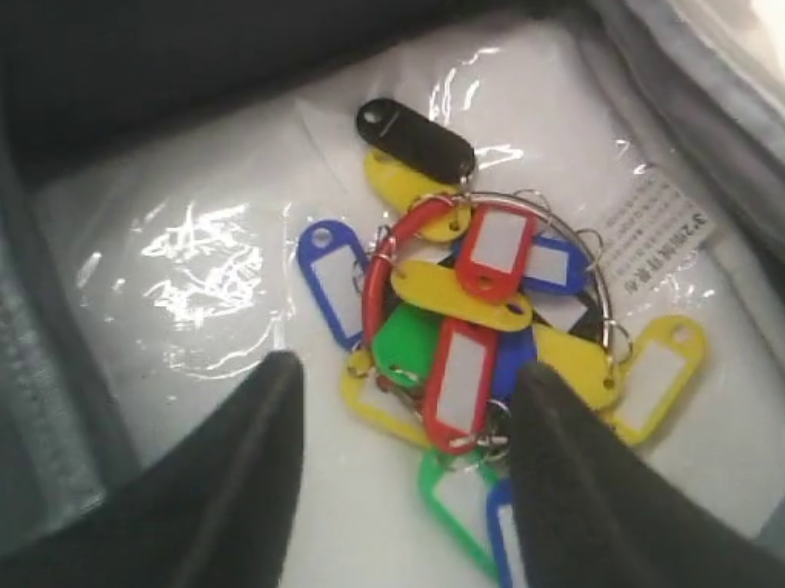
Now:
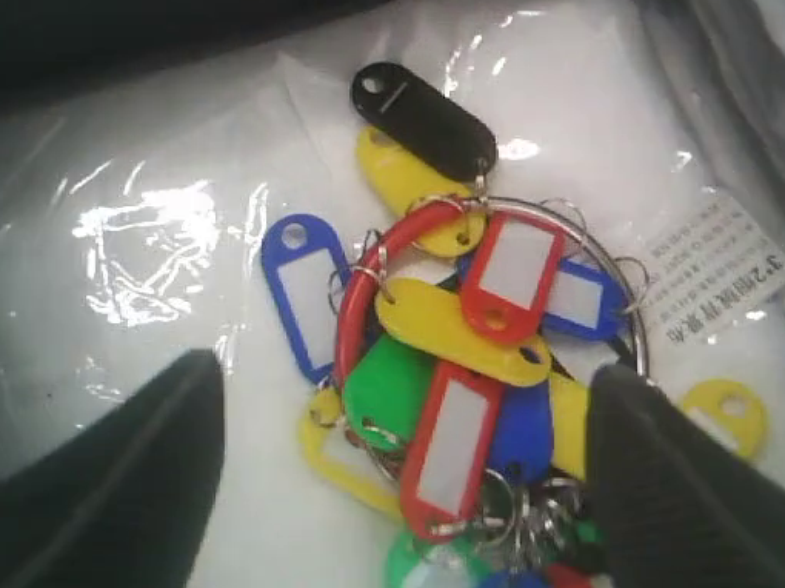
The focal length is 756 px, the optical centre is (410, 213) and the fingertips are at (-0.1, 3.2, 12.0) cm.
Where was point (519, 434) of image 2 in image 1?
[513, 369]
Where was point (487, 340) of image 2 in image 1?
[480, 300]
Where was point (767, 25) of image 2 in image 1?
[657, 40]
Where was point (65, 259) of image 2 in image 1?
[146, 273]
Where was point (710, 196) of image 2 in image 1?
[644, 174]
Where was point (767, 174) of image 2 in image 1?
[682, 151]
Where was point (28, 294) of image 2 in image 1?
[119, 303]
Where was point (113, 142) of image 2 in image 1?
[173, 179]
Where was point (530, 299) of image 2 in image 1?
[511, 267]
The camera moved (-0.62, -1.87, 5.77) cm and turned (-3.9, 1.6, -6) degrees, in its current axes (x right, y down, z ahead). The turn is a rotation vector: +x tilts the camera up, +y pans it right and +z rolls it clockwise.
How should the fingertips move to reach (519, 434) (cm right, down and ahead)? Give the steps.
In image 1: (513, 369)
Lens distortion: small
Without the rotation = (513, 369) rotated by (3.9, -1.6, 6) degrees = (477, 324)
Disparity in y = 324 - 434 = -110 px
Pixels from centre = 324 - 213 = 111 px
Depth = (focal length * move down - pixels from centre * move ahead) / disparity = (756 * (-1.87) - 111 * 5.77) / (-110) = (-1413.72 - 640.47) / (-110) = -2054.19 / (-110) = 18.7 cm
Right of the camera = (x - centre x) * depth / focal length = (519 - 410) * 18.7 / 756 = 2.7 cm
Down from the camera = (y - centre y) * depth / focal length = (434 - 213) * 18.7 / 756 = 5.5 cm
Offset = (right, down, depth) - fingertips = (2.7, 5.5, 18.7) - (-0.1, 3.2, 12.0) = (2.8, 2.3, 6.7) cm
Is that point where the fingertips would close? no
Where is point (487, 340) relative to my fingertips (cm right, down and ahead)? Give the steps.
In image 1: (480, 300)
Lens distortion: small
Without the rotation = (480, 300) rotated by (3.9, -1.6, 6) degrees = (452, 254)
Disparity in y = 254 - 340 = -86 px
Pixels from centre = 254 - 213 = 41 px
Depth = (focal length * move down - pixels from centre * move ahead) / disparity = (756 * (-1.87) - 41 * 5.77) / (-86) = (-1413.72 - 236.57) / (-86) = -1650.29 / (-86) = 19.2 cm
Right of the camera = (x - centre x) * depth / focal length = (487 - 410) * 19.2 / 756 = 2.0 cm
Down from the camera = (y - centre y) * depth / focal length = (340 - 213) * 19.2 / 756 = 3.2 cm
Offset = (right, down, depth) - fingertips = (2.0, 3.2, 19.2) - (-0.1, 3.2, 12.0) = (2.1, 0.0, 7.2) cm
Is that point where the fingertips would close? no
